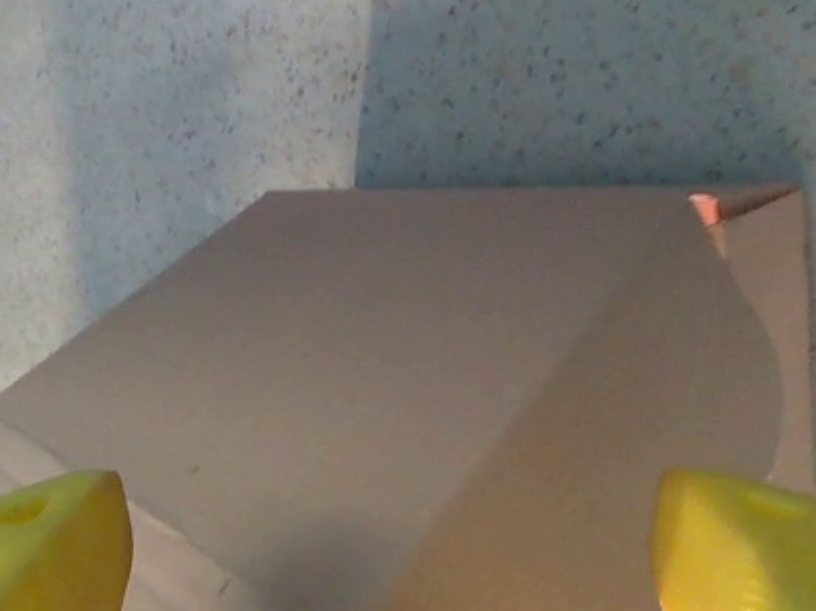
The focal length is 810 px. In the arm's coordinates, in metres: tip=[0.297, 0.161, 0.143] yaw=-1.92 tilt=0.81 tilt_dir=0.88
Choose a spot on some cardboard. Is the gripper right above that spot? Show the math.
Cardboard: at (395, 414)
Spot straight below the gripper: (658, 352)
Error right in the picture ≈ -0.027 m
Error up in the picture ≈ -0.008 m
Picture right, in the arm's axes = (cos(yaw), sin(yaw)) = (cos(-1.92), sin(-1.92)) = (-0.342, -0.940)
Picture up, in the arm's axes = (-sin(yaw), cos(yaw)) = (0.940, -0.342)
Move = error right * picture right + error up * picture up = -0.027 * (-0.342, -0.940) + (-0.008) * (0.940, -0.342) = (0.002, 0.028) m
Target = tip + move = (0.297, 0.161) + (0.002, 0.028) = (0.299, 0.189) m
Length of the move = sqrt(0.002^2 + 0.028^2) = 0.028 m
Lined up (within 0.02 m)? 0.028 >= 0.02, so no
